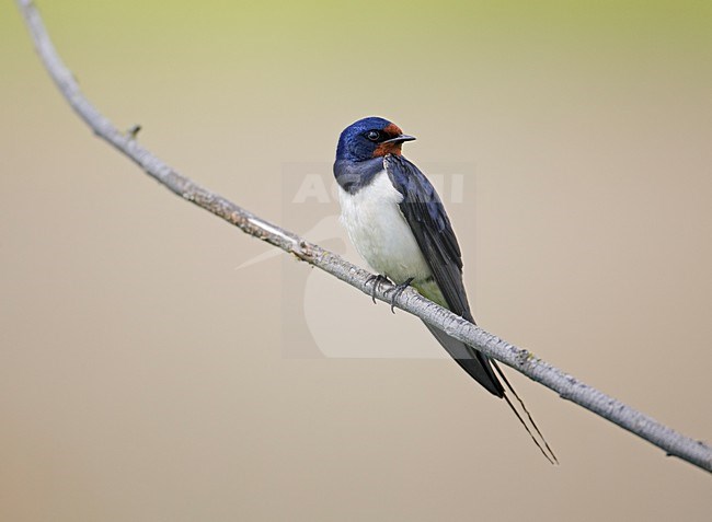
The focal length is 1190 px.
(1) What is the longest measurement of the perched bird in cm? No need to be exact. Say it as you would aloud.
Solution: seventeen centimetres
